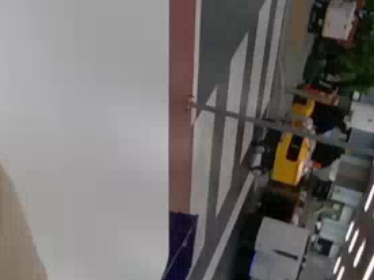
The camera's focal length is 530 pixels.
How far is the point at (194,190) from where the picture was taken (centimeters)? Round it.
approximately 489 centimeters
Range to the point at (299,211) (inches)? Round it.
approximately 375 inches
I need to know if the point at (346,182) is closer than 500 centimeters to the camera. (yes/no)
no
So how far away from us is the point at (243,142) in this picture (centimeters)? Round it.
approximately 659 centimeters
